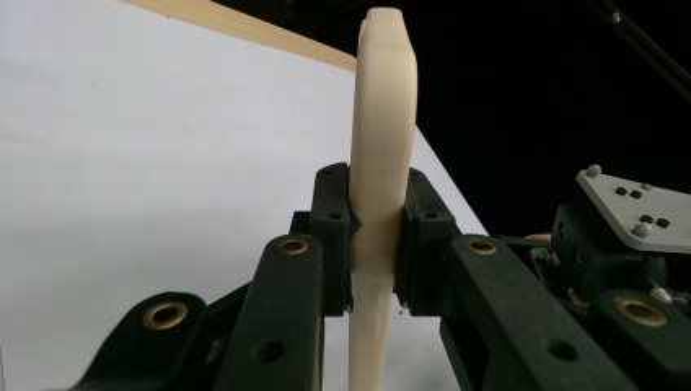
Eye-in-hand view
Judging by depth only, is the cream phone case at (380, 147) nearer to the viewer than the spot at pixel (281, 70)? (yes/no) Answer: yes
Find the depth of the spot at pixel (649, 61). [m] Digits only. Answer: 0.737
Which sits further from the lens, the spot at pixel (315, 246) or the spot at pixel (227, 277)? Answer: spot at pixel (227, 277)
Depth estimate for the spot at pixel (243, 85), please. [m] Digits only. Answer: 0.355
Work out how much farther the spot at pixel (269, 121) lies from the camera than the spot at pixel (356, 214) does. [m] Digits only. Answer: 0.259
